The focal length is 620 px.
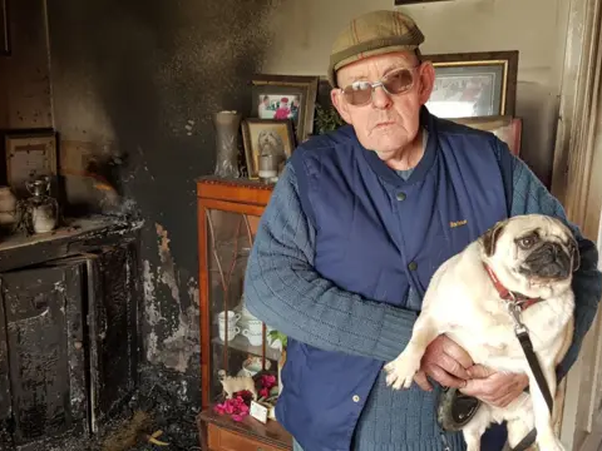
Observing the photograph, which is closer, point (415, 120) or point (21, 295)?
point (415, 120)

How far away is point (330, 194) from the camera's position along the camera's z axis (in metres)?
1.25

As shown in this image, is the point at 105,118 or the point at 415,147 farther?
the point at 105,118

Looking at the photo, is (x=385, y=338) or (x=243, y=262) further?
(x=243, y=262)

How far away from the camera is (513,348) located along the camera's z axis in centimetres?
115

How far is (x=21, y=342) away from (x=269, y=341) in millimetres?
1059

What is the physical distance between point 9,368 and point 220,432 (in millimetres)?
958

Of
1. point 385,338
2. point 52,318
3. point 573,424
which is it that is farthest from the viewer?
point 52,318

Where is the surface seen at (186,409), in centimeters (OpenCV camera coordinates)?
(-58, 93, 310)

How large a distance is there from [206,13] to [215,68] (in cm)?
24

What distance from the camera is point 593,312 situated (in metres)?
1.30

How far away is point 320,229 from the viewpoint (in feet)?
4.16

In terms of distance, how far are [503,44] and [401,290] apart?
1.21 m

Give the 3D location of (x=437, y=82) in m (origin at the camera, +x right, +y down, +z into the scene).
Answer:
(0.45, -0.47, 2.05)

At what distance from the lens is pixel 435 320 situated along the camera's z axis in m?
1.15

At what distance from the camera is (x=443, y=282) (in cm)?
116

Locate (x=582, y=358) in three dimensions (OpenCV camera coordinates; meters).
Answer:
(1.00, 0.48, 2.22)

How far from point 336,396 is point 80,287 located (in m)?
1.80

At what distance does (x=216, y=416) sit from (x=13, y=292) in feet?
3.25

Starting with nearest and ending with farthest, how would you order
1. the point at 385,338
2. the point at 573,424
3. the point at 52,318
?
the point at 385,338, the point at 573,424, the point at 52,318

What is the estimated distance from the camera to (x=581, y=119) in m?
1.95

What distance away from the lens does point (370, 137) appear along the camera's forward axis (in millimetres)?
1267

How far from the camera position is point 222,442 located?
2412 mm
